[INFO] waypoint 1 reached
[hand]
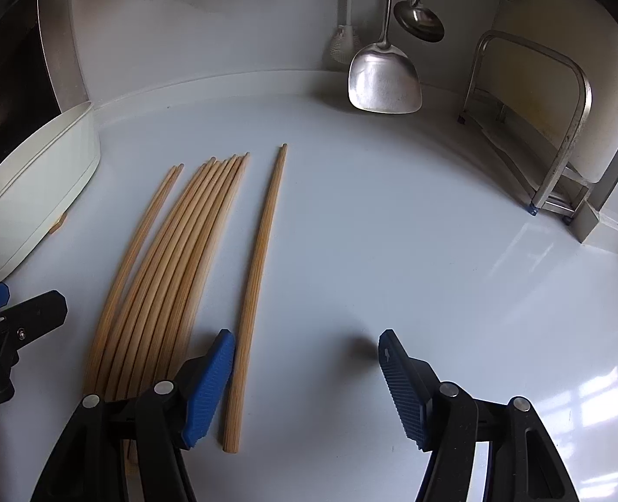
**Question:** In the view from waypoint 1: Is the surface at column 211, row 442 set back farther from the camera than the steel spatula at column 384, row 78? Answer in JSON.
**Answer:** {"estimate": false}

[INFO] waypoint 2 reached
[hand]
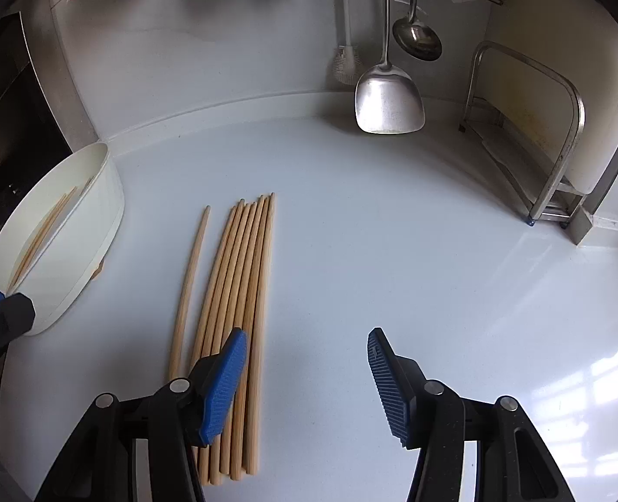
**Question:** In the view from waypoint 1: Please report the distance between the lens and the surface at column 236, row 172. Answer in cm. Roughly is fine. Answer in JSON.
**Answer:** {"estimate_cm": 21}

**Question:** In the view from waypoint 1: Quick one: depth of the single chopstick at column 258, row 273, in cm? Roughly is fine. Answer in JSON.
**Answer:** {"estimate_cm": 14}

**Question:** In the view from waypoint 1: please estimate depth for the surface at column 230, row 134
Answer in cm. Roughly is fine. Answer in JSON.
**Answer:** {"estimate_cm": 26}

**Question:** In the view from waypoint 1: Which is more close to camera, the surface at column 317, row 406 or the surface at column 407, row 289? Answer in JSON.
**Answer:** {"estimate": "surface at column 317, row 406"}

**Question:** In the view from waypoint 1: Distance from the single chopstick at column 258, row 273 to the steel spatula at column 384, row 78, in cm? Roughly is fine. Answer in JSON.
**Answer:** {"estimate_cm": 28}

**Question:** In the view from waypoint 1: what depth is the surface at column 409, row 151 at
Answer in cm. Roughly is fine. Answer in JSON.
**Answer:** {"estimate_cm": 24}

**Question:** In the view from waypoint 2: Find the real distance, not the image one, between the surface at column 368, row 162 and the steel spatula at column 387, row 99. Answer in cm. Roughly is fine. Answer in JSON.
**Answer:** {"estimate_cm": 9}

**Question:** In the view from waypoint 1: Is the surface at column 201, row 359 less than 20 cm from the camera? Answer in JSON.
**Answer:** {"estimate": true}

